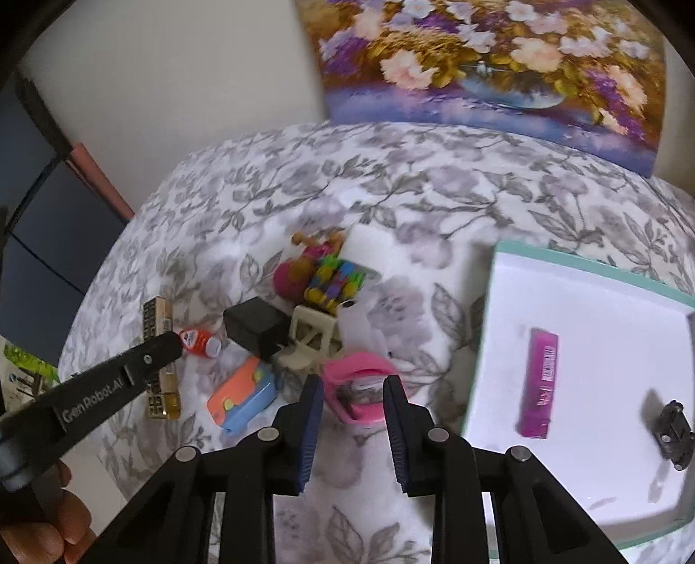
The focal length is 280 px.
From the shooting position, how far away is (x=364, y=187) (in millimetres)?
304

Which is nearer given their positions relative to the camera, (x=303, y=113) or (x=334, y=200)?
(x=334, y=200)

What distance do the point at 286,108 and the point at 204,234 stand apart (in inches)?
13.62

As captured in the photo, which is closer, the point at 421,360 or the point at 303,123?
the point at 421,360

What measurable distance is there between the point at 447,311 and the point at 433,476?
167 mm

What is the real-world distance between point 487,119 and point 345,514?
0.508 m

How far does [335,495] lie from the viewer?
6.10 inches

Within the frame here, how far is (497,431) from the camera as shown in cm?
15.0

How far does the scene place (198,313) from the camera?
0.932 ft

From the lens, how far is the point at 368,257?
0.750 feet

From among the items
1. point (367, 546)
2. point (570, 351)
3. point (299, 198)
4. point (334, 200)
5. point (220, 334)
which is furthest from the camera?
point (299, 198)

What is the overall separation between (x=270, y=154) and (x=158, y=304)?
0.384 metres

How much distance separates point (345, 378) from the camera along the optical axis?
0.159 metres

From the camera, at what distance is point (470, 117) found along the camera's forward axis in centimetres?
34.5

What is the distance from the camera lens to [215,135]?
61.8 centimetres

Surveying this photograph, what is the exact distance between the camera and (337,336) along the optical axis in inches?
7.31

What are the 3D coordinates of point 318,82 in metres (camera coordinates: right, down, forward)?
(-0.059, -0.402, 0.445)

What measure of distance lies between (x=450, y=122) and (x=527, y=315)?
334mm

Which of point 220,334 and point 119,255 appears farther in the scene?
point 119,255

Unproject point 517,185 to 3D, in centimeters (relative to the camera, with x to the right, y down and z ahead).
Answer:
(19.4, -11.6, 26.3)

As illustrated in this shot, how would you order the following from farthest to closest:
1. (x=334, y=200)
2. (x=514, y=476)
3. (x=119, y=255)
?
(x=119, y=255), (x=334, y=200), (x=514, y=476)

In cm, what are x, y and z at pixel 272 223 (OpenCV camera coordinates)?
(-8.8, -7.0, 31.5)
